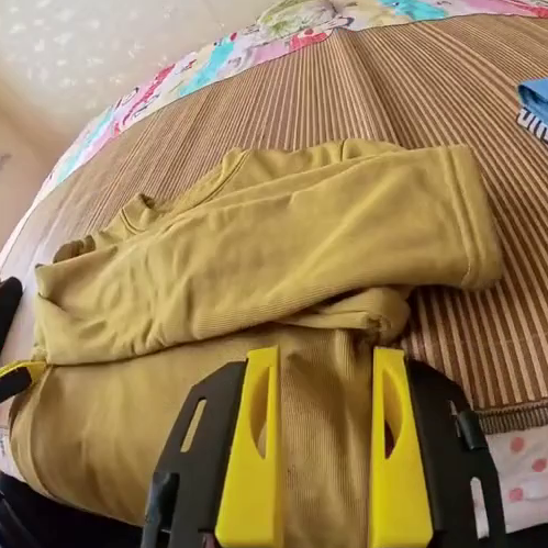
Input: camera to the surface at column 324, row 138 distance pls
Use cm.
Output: 36.3 centimeters.
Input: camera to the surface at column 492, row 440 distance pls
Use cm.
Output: 12.0 centimeters.
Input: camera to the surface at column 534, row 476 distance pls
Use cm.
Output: 10.2 centimeters.
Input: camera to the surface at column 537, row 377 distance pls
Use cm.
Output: 12.5 centimeters.
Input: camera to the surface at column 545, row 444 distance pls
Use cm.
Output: 10.6 centimeters.
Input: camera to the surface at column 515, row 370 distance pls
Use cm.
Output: 13.3 centimeters.
